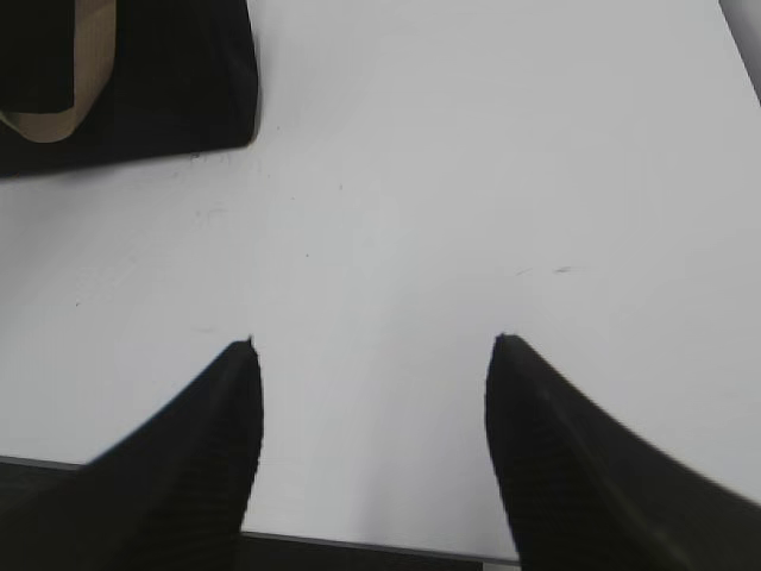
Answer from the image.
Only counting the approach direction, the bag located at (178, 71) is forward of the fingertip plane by 32.6 cm.
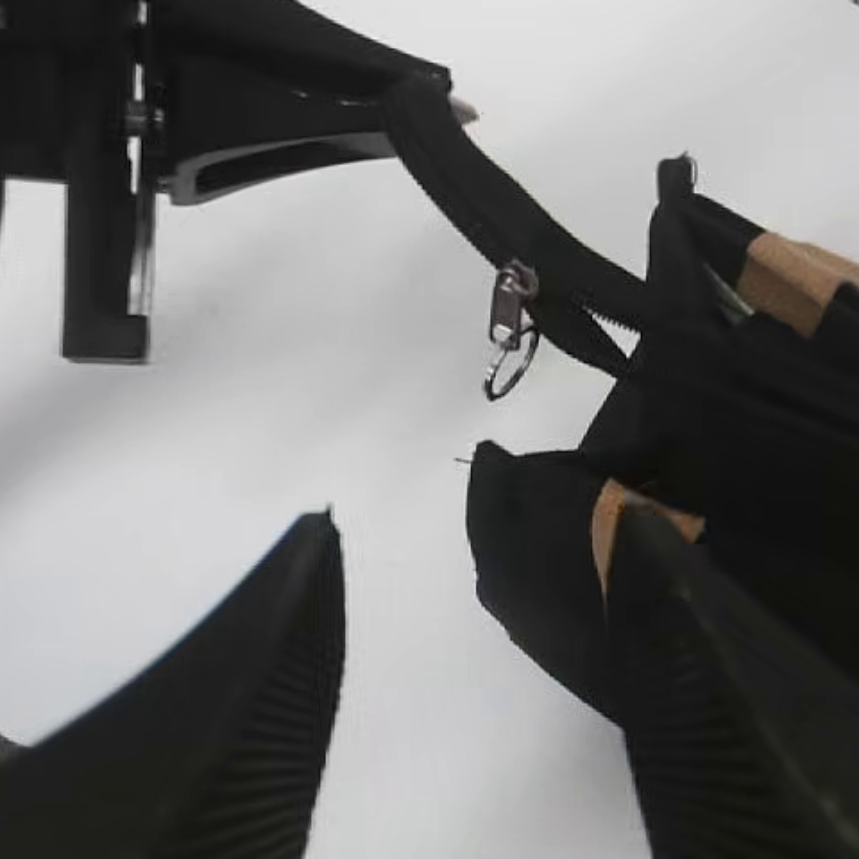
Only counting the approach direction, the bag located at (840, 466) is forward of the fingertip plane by 8.0 cm.
